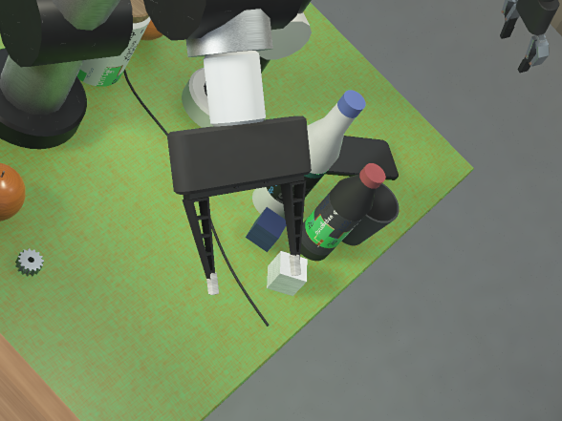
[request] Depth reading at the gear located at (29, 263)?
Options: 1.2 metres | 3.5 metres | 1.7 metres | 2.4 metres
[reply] 1.2 metres
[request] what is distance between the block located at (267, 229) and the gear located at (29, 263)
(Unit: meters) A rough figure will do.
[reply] 0.3 metres
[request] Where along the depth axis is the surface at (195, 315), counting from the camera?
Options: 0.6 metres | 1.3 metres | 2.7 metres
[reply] 1.3 metres
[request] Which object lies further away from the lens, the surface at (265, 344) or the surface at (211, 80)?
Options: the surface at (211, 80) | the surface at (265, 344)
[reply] the surface at (265, 344)
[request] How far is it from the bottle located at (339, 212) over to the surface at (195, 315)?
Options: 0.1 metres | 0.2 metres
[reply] 0.2 metres
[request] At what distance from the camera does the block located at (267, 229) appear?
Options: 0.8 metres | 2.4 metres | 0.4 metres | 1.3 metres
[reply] 1.3 metres
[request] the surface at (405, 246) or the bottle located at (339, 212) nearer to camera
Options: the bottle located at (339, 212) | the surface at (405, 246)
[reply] the bottle located at (339, 212)
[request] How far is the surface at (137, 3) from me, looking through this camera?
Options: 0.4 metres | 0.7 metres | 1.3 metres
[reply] 1.3 metres
